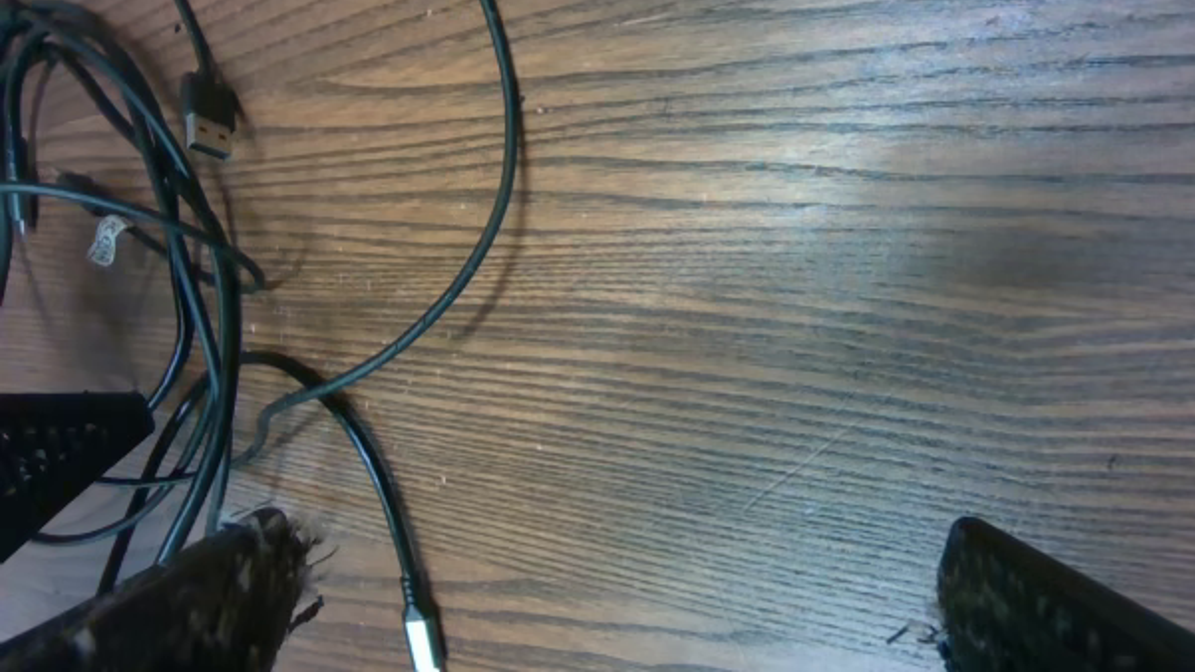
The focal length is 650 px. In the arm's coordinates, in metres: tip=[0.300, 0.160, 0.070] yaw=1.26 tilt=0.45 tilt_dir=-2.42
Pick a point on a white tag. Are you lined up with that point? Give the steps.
White tag: at (104, 255)
Going straight down, the gripper lands at: (751, 390)
Error right in the picture ≈ -0.278 m
Error up in the picture ≈ 0.021 m
Picture right, in the arm's axes = (cos(yaw), sin(yaw)) = (cos(1.26), sin(1.26)) = (0.306, 0.952)
Picture up, in the arm's axes = (-sin(yaw), cos(yaw)) = (-0.952, 0.306)
Move = error right × picture right + error up × picture up = -0.278 × (0.306, 0.952) + 0.021 × (-0.952, 0.306) = (-0.105, -0.258) m
New position = tip + move = (0.300, 0.160) + (-0.105, -0.258) = (0.195, -0.098) m
Distance to move = √((-0.105)² + (-0.258)²) = 0.279 m
Lined up (within 0.02 m)? 0.279 ≥ 0.02, so no
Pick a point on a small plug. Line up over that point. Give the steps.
Small plug: at (209, 104)
Going straight down, the gripper lands at: (751, 390)
Error right in the picture ≈ -0.185 m
Error up in the picture ≈ 0.078 m
Picture right, in the arm's axes = (cos(yaw), sin(yaw)) = (cos(1.26), sin(1.26)) = (0.306, 0.952)
Picture up, in the arm's axes = (-sin(yaw), cos(yaw)) = (-0.952, 0.306)
Move = error right × picture right + error up × picture up = -0.185 × (0.306, 0.952) + 0.078 × (-0.952, 0.306) = (-0.131, -0.152) m
New position = tip + move = (0.300, 0.160) + (-0.131, -0.152) = (0.169, 0.008) m
Distance to move = √((-0.131)² + (-0.152)²) = 0.201 m
Already lined up (within 0.02 m)? 0.201 ≥ 0.02, so no
